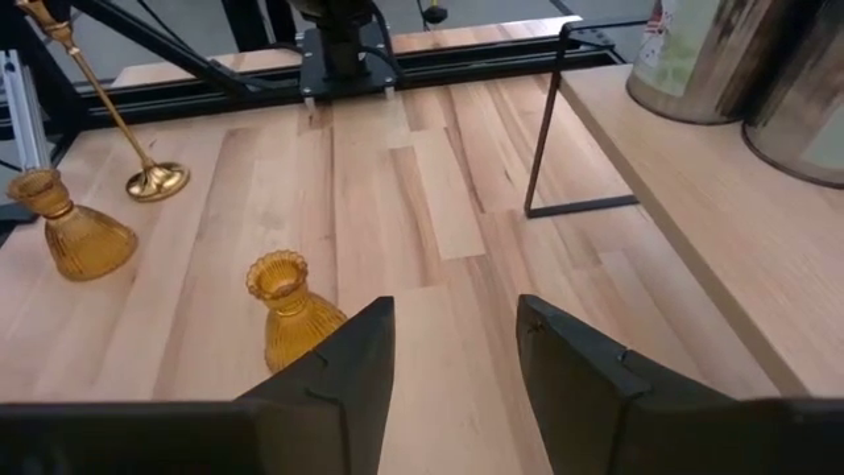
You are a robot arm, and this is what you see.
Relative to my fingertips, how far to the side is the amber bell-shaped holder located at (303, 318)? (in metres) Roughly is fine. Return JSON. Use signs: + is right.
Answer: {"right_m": -0.09}
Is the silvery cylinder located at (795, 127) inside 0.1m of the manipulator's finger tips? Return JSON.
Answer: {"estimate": false}
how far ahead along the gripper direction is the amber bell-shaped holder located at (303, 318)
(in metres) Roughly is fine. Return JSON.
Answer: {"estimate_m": 0.15}
